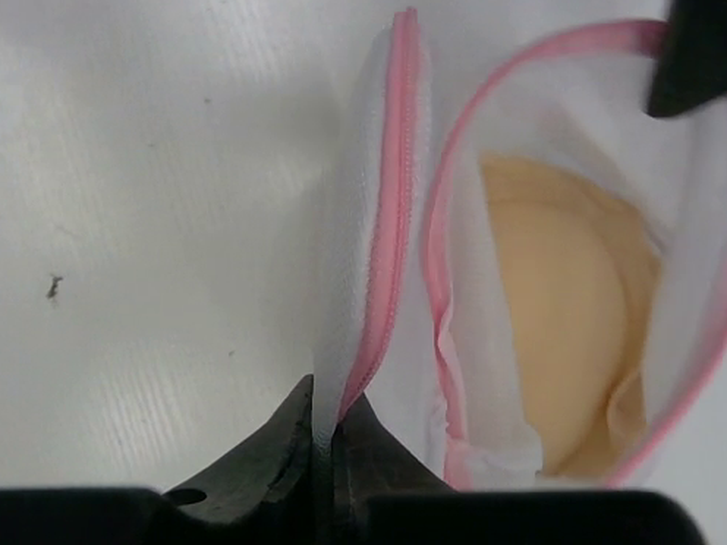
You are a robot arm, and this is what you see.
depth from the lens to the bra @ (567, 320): 31 centimeters
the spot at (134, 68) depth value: 29 centimeters
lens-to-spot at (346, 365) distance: 12 centimeters
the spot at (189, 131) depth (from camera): 29 centimeters
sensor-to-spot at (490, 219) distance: 31 centimeters
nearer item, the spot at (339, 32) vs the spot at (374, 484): the spot at (374, 484)
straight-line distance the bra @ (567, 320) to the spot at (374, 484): 26 centimeters
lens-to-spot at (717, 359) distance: 34 centimeters
